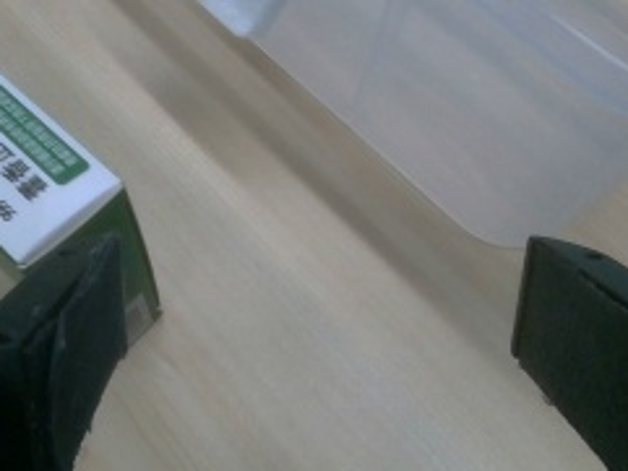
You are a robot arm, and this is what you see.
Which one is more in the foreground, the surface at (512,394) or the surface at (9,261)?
surface at (9,261)
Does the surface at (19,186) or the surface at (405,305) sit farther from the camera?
surface at (405,305)
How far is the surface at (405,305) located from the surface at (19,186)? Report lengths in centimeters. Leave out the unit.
15
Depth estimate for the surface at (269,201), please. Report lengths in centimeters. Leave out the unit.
23
